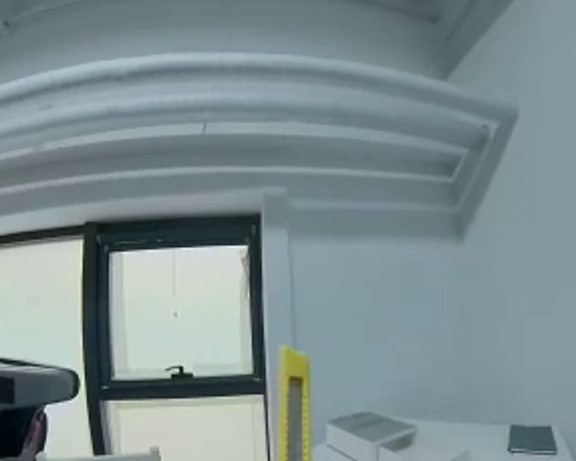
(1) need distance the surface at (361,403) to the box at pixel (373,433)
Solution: 0.47m
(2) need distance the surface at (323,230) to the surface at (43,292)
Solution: 1.55m
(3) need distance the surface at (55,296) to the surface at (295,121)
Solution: 1.51m
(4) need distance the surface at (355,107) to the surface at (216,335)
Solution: 1.26m
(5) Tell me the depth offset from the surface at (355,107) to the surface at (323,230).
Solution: 0.20m
